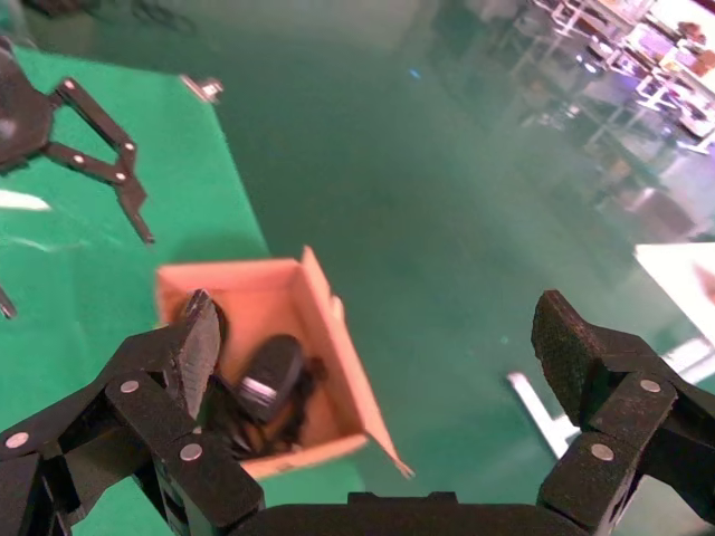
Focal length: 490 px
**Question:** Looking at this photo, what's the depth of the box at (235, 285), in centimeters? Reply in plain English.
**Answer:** It's 62.1 cm away.

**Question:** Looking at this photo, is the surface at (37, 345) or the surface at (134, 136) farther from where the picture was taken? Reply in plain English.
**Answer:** It would be the surface at (134, 136).

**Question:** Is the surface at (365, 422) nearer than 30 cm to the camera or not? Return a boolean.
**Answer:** false

